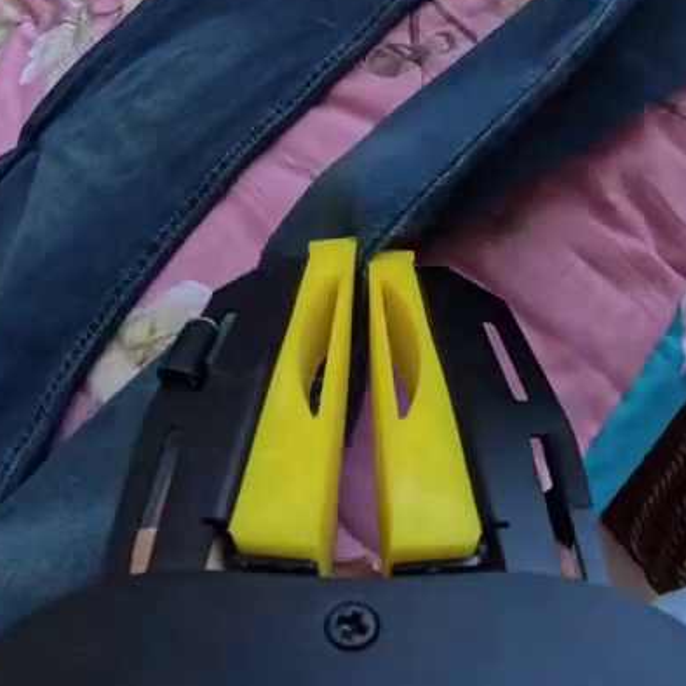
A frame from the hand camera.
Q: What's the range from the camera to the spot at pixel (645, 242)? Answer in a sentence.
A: I'd say 28.7 centimetres.
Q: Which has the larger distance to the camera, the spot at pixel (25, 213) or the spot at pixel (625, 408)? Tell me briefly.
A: The spot at pixel (25, 213).
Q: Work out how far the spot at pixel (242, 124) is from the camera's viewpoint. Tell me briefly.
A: Around 34.0 centimetres.
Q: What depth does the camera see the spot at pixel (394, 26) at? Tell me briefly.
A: Estimated at 32.5 centimetres.
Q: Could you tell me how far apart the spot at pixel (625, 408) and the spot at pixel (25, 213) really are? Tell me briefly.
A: roughly 49.3 centimetres
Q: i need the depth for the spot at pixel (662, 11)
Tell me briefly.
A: 26.3 centimetres, roughly.
